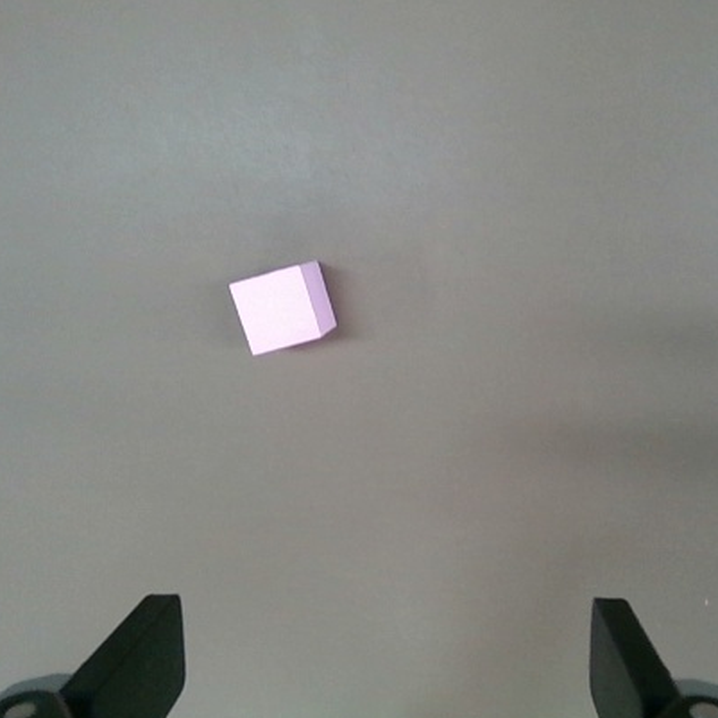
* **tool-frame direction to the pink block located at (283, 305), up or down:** Up
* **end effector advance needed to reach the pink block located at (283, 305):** 39.8 centimeters
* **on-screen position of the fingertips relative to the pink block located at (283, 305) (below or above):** Below
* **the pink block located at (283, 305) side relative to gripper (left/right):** Left
